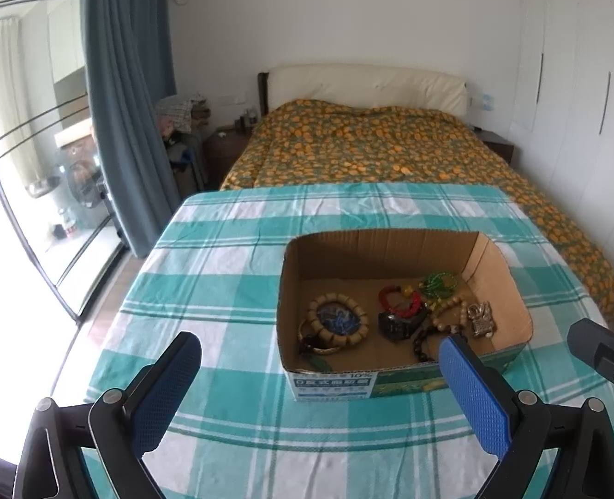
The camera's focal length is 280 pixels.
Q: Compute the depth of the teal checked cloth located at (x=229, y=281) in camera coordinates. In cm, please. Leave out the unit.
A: 45.7
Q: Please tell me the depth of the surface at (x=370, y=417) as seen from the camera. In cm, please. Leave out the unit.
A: 27.5
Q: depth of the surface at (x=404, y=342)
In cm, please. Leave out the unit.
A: 34.3
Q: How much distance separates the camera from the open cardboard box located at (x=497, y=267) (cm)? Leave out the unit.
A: 33.5
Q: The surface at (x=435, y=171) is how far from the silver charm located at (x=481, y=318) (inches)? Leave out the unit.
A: 50.4
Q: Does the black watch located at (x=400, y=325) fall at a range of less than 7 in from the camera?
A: No
